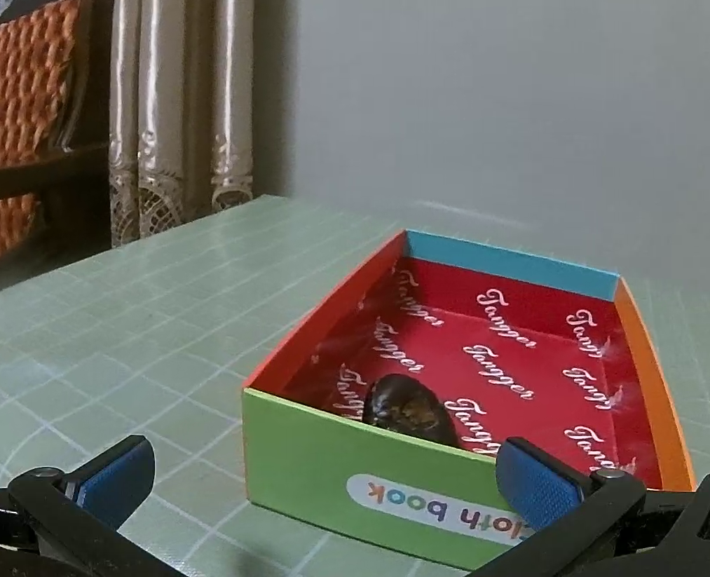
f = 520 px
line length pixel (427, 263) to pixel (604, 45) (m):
0.384
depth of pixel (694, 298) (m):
0.481
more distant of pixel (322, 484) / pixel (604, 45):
pixel (604, 45)
